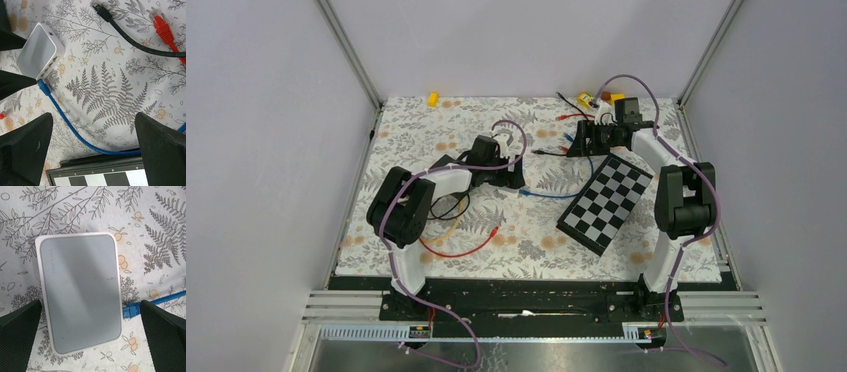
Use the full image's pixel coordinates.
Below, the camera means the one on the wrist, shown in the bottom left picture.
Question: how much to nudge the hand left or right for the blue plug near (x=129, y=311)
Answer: right: 1.5 in

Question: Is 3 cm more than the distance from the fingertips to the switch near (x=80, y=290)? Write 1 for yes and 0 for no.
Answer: 1

